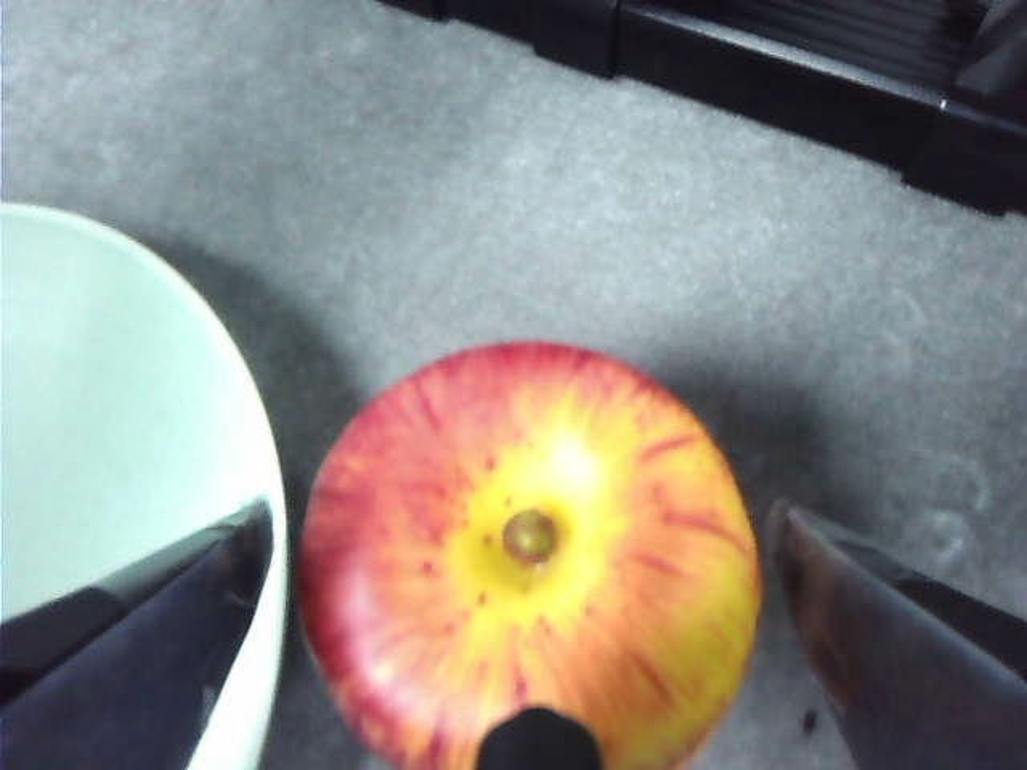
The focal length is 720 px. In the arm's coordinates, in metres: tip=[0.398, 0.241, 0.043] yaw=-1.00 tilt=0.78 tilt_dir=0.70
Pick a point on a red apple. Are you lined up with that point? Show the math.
Red apple: at (642, 480)
Going straight down, the gripper lands at: (525, 522)
Error right in the picture ≈ 0.020 m
Error up in the picture ≈ -0.002 m
Picture right, in the arm's axes = (cos(yaw), sin(yaw)) = (cos(-1.00), sin(-1.00)) = (0.540, -0.841)
Picture up, in the arm's axes = (-sin(yaw), cos(yaw)) = (0.841, 0.540)
Move = error right · picture right + error up · picture up = 0.020 · (0.540, -0.841) + (-0.002) · (0.841, 0.540) = (0.009, -0.018) m
Goal = tip + move = (0.398, 0.241) + (0.009, -0.018) = (0.407, 0.223) m
Distance to move = √(0.009² + (-0.018)²) = 0.02012 m
Lined up (within 0.02 m)? 0.02012 ≥ 0.02, so no
